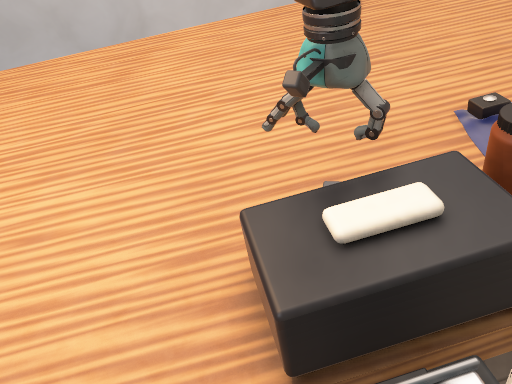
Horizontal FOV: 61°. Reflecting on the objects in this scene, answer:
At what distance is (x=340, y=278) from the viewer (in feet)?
1.22

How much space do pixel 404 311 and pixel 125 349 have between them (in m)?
0.29

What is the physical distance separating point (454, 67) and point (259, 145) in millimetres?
440

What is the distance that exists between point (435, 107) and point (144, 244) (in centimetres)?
53.9

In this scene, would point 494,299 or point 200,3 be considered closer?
point 494,299

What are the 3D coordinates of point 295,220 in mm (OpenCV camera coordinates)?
(40, 29, 438)

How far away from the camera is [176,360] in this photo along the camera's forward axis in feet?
1.47

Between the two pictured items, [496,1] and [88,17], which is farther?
[88,17]

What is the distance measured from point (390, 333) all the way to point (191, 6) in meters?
3.32

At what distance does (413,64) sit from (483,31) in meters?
0.23

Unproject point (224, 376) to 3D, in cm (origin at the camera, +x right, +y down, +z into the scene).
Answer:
(-3.1, 18.0, 42.6)

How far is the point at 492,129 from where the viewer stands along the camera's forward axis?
0.49 metres

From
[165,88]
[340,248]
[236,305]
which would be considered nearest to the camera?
[340,248]

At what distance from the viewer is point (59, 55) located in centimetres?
326.3

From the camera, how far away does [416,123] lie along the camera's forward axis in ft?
2.39

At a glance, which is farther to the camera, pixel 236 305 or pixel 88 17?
pixel 88 17

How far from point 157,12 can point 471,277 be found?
333.2 centimetres

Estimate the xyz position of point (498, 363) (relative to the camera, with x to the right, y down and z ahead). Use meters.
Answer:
(0.632, 0.447, 1.137)

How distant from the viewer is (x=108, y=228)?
0.63 m

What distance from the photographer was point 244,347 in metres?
0.45

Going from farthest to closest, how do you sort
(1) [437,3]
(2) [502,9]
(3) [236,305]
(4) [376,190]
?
(1) [437,3] > (2) [502,9] > (3) [236,305] > (4) [376,190]

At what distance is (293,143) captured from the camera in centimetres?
73.7

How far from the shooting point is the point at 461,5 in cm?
113.8
